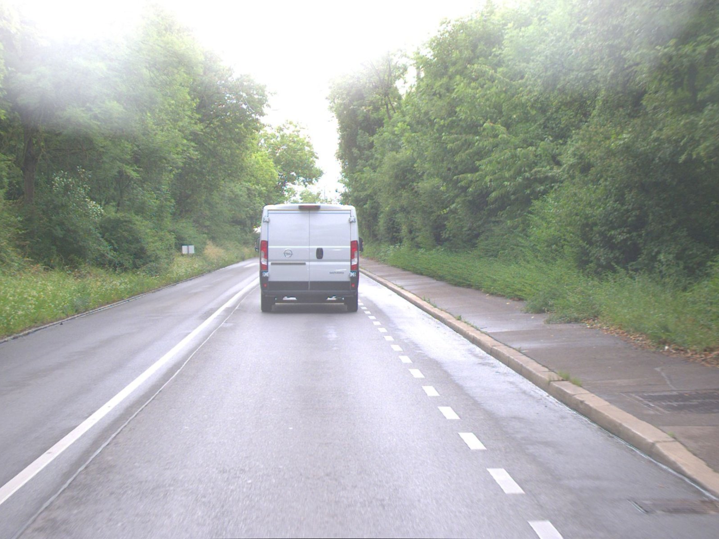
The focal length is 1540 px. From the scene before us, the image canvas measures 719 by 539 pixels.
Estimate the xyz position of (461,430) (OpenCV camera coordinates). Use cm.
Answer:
(86, 136, 1309)

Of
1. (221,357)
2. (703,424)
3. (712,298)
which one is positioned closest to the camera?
(703,424)

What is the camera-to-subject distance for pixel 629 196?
26333 mm

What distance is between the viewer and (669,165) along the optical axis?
2561cm

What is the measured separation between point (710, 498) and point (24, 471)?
4616mm

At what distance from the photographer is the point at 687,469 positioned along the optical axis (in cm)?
1044

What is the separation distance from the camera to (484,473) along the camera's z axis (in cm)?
1065

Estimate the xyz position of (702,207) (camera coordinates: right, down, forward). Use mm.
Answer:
(6260, -1122, 28204)

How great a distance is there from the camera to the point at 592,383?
15301mm

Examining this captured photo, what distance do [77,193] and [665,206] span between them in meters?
26.1

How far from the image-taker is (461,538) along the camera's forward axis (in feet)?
27.4

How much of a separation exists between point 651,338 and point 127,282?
2774 centimetres

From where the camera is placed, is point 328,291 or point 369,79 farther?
point 369,79

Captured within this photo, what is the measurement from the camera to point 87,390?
1651 cm

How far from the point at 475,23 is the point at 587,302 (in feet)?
61.1

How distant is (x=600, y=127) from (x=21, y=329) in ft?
37.2

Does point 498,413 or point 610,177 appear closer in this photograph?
point 498,413

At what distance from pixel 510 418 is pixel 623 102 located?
19774 mm

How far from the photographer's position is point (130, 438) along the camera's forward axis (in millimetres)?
12124

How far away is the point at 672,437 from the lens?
38.3 ft

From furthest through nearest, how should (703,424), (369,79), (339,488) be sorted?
(369,79) → (703,424) → (339,488)

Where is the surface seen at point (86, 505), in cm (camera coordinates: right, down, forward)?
(-162, 140, 915)

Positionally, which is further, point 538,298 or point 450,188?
point 450,188
